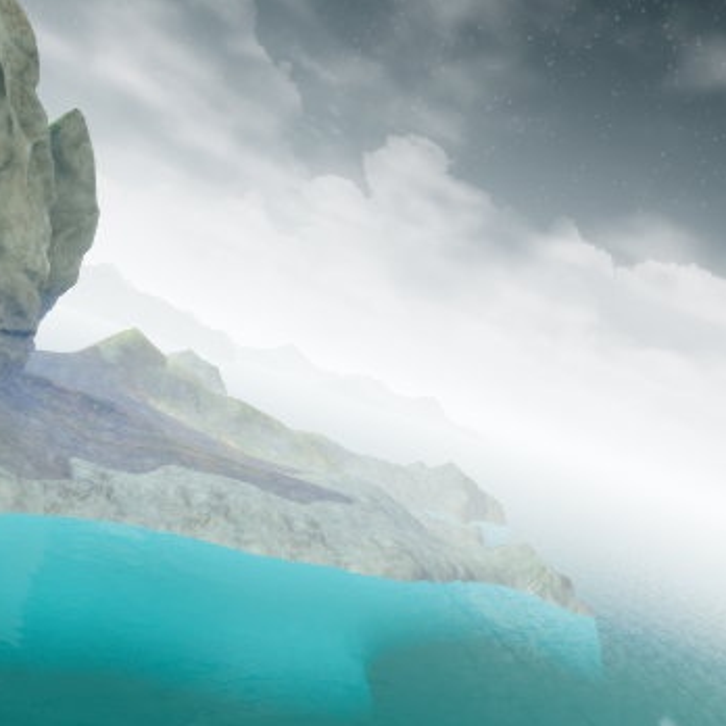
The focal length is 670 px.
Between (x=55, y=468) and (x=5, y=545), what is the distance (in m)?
7.84

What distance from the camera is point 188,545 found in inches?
1808

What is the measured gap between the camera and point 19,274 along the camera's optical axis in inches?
2057

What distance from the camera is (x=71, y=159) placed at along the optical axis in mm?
65685

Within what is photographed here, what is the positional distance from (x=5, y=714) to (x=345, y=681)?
16.3 metres

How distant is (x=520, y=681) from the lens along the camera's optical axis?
55.0 m

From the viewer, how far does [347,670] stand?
37.9 meters

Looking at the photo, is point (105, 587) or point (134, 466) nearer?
point (105, 587)

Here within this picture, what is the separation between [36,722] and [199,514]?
677 inches

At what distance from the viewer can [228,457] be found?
62.8 meters

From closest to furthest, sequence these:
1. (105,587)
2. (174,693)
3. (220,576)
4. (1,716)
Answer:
1. (1,716)
2. (174,693)
3. (105,587)
4. (220,576)

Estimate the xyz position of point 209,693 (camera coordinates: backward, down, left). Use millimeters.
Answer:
(-35252, 17495, 7782)

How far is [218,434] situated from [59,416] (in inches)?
893

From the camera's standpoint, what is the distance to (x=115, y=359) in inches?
2978

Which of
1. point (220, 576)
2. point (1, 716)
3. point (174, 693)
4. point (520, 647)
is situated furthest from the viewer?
point (520, 647)

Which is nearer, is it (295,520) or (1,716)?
(1,716)

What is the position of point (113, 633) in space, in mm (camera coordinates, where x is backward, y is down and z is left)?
(-35618, 14113, 12499)

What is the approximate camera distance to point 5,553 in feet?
125

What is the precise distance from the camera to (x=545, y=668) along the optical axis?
5514 centimetres

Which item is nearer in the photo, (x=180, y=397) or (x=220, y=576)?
(x=220, y=576)

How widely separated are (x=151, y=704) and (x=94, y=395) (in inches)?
1335

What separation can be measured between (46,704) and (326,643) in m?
14.0

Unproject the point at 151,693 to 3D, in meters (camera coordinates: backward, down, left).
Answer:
(-34.82, 17.08, 10.53)
